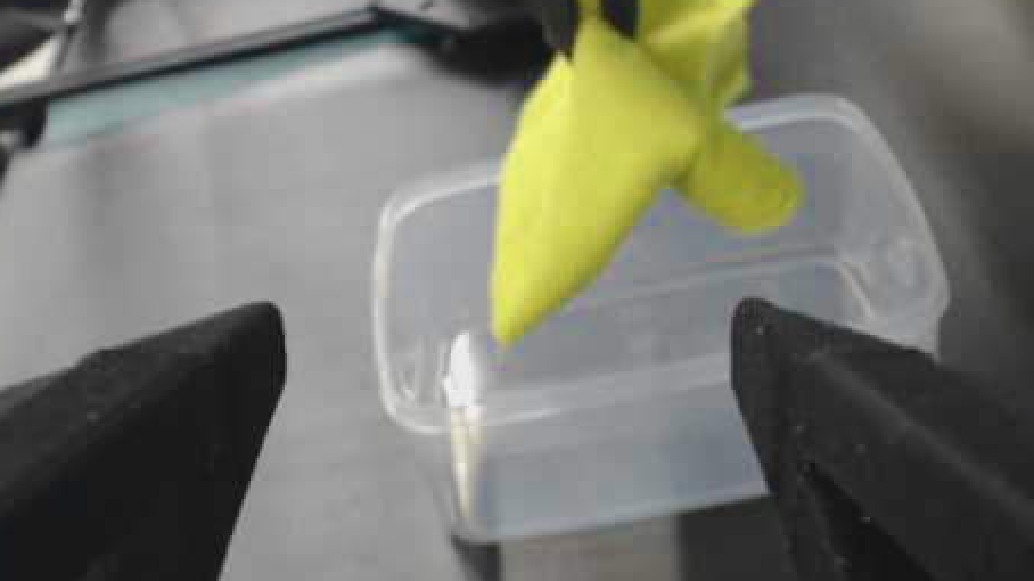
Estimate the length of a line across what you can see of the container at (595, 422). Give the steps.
Real size ≈ 19.0 cm
Edges: (381, 383), (939, 258)
Size in the image = √((939 - 381)² + (383 - 258)²) = 572 px
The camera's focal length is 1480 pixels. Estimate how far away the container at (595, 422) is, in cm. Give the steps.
Depth = focal length × real size / size in the image = 1480 × 19.0 / 572 = 49.2 cm
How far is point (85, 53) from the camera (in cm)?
86.7
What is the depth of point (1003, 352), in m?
0.56
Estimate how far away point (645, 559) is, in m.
0.52
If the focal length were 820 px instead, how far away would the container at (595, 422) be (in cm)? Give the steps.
Depth = focal length × real size / size in the image = 820 × 19.0 / 572 = 27.2 cm
